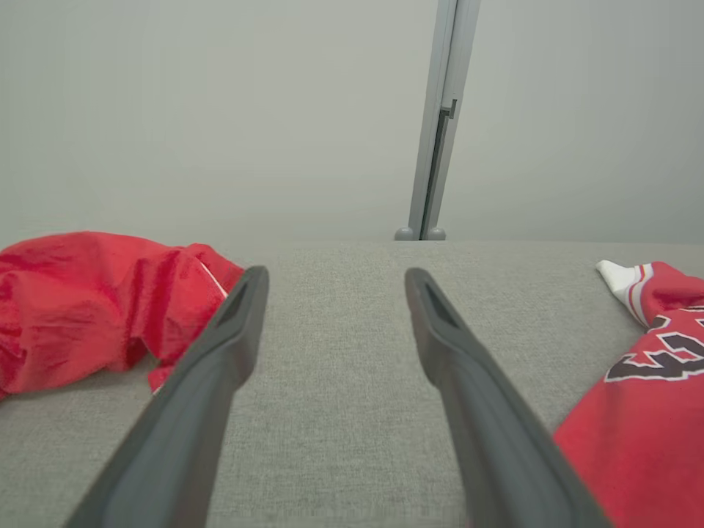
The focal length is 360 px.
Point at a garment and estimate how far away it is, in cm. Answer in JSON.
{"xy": [85, 299], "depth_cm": 23.5}
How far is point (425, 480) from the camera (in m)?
0.203
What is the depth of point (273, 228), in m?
0.777
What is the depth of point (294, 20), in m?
0.587
